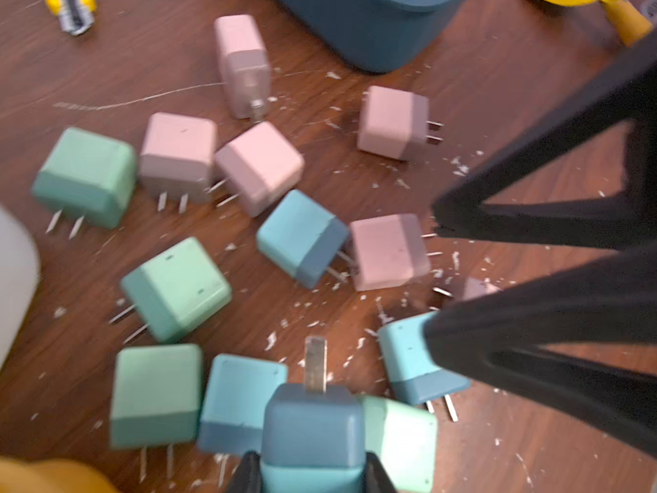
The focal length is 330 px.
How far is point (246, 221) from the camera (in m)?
0.224
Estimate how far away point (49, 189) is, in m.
0.184
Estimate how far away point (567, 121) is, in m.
0.095
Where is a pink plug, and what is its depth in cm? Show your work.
Position in the image: (394, 113)
Edge pixels: (360, 117), (428, 130)
Size in pixels = √((428 - 360)² + (130 - 117)²) = 69 px
Actual size ≈ 5.1 cm
Depth = focal length × actual size / size in pixels = 330 × 5.1 / 69 = 24.4 cm
